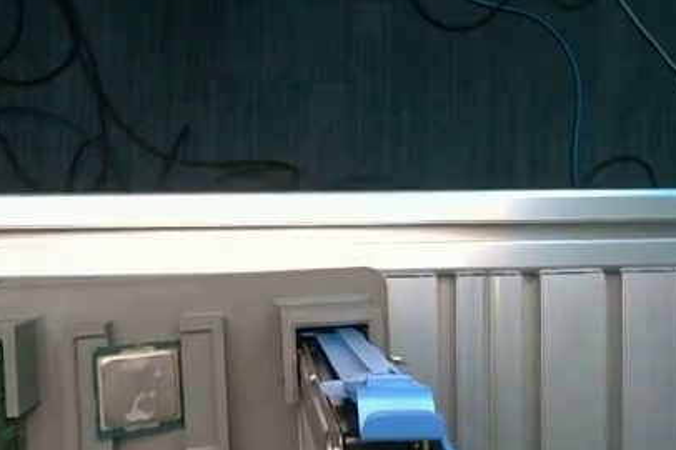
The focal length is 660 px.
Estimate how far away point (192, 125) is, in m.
1.113
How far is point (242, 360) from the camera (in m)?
0.278
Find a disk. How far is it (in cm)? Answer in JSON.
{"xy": [393, 410], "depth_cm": 13.2}
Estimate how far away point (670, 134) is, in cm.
118.8
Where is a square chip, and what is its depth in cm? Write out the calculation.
Position in the image: (137, 385)
Edge pixels: (94, 393), (181, 385)
Span in the image = sqrt((181 - 94)^2 + (393 - 385)^2) = 87 px
True span: about 3.5 cm
Distance = focal length * true span / span in the image = 660 * 3.5 / 87 = 26.6 cm
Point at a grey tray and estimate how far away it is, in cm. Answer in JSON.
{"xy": [232, 310], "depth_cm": 28.0}
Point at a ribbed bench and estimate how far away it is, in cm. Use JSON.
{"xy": [640, 379], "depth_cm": 30.8}
